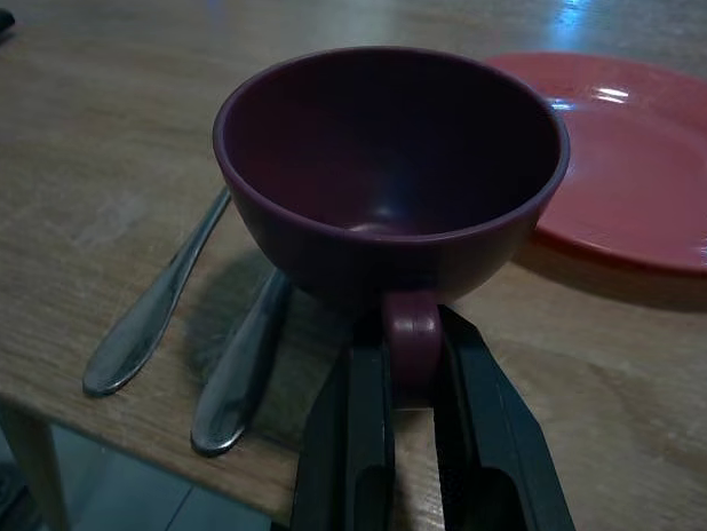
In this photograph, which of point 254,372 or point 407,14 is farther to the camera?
point 407,14

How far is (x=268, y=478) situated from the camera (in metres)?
0.133

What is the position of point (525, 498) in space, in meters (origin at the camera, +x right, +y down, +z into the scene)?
(0.023, 0.031, 0.062)

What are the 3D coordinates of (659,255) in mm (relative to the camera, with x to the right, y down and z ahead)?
(118, -4, 181)

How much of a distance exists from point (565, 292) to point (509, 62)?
0.601ft

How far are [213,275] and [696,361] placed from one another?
0.181 meters

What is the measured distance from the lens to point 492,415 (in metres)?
0.072

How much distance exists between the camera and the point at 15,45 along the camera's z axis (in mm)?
339

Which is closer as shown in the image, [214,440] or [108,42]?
[214,440]

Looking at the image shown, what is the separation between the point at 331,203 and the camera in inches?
6.49

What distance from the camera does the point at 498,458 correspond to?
0.218ft

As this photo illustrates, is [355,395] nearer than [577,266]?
Yes

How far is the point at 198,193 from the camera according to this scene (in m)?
0.227

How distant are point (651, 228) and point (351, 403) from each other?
19.1cm

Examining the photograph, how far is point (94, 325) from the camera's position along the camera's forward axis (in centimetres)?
17.0

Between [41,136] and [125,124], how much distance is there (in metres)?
0.044

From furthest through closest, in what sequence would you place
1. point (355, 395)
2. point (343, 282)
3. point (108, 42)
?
point (108, 42)
point (343, 282)
point (355, 395)

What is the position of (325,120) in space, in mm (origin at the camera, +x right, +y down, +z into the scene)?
(-9, -48, 153)

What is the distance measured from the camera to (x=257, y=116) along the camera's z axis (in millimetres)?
132

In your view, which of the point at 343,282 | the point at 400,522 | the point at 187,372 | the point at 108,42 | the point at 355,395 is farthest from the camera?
the point at 108,42

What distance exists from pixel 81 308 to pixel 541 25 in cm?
42.9

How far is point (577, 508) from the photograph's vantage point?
12.9cm

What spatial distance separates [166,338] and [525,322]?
0.432ft
